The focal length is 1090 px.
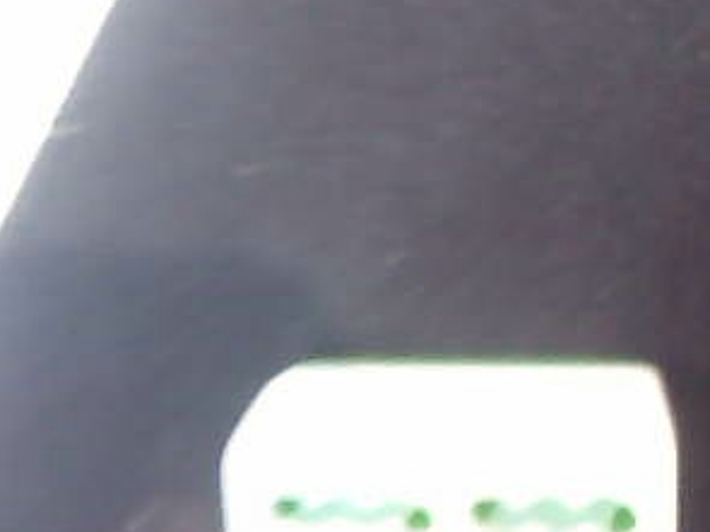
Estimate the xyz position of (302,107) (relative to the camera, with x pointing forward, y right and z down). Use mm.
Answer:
(129, -6, -19)

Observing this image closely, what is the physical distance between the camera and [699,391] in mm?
129

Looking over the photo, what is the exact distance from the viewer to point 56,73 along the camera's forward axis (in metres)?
0.135

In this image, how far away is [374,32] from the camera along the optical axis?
0.124m

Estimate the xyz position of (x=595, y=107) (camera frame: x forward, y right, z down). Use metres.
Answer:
(0.122, 0.027, -0.018)

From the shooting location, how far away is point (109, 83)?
0.132 metres

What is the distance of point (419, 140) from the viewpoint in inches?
5.00

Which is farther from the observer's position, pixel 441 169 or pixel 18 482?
pixel 18 482

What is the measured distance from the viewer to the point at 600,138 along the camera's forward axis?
12.3 centimetres

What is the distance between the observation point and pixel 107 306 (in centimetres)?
14.1

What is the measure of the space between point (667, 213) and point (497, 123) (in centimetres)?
2.3

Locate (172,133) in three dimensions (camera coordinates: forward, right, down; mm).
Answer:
(133, -21, -16)

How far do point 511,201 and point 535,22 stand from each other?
0.069 ft

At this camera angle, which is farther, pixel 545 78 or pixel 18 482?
pixel 18 482

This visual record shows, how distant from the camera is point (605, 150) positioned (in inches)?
4.85

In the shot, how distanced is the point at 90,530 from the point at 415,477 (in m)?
0.053

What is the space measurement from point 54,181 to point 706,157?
7.7 cm

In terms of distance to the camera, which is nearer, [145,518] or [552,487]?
[552,487]

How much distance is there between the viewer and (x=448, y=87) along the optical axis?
12.5 cm

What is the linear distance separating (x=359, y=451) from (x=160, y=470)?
0.123 feet
